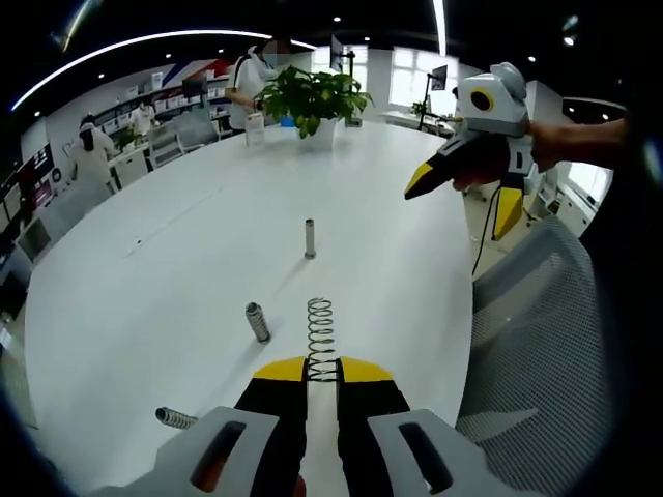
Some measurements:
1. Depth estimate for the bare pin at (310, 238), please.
12 inches
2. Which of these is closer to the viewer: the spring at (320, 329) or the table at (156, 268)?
the spring
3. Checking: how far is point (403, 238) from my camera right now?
14 inches
